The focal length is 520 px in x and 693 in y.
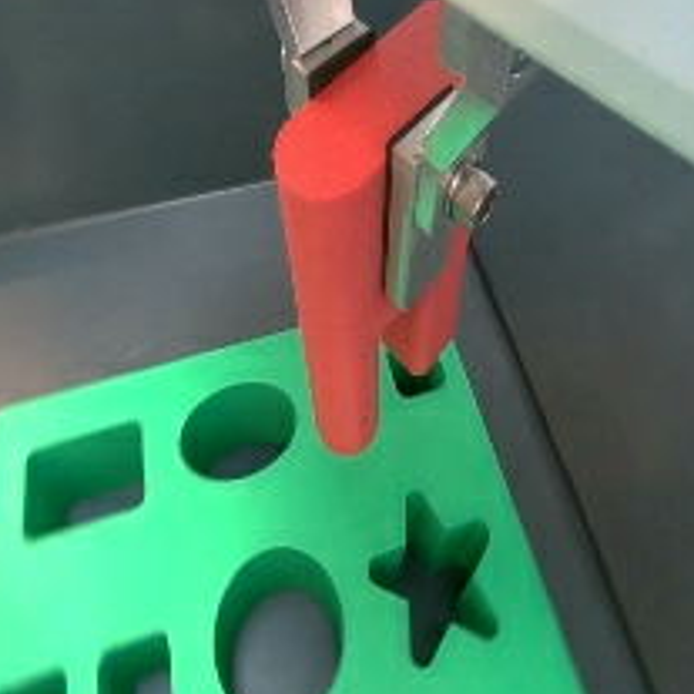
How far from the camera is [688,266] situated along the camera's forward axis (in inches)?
10.47

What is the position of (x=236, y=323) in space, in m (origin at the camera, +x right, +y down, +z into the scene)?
(-0.071, -0.011, 0.338)

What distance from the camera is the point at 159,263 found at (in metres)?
0.36

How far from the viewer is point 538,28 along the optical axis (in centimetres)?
7.2

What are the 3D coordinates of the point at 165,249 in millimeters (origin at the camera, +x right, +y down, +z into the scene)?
(-126, -51, 362)

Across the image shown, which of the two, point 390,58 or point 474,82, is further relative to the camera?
point 390,58

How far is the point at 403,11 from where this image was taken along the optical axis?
360 mm

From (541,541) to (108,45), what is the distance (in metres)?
0.34

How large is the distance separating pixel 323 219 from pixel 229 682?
0.19 meters

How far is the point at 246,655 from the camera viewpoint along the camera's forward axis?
25.3 centimetres

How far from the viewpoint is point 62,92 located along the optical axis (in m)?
0.33

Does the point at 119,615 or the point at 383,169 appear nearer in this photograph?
the point at 383,169

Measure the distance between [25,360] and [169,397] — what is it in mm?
128

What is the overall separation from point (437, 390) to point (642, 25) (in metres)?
0.21

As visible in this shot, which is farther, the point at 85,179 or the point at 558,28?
the point at 85,179

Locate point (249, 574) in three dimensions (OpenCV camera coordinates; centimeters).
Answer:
(-4.3, 7.6, 23.4)

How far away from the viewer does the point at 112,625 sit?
212 mm

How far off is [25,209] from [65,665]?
0.25m

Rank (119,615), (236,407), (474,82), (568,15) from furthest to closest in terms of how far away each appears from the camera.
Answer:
(236,407) → (119,615) → (474,82) → (568,15)

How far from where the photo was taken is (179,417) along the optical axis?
0.25 m

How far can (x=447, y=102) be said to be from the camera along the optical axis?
11.4 centimetres

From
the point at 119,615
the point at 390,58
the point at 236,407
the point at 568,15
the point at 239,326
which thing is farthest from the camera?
the point at 239,326
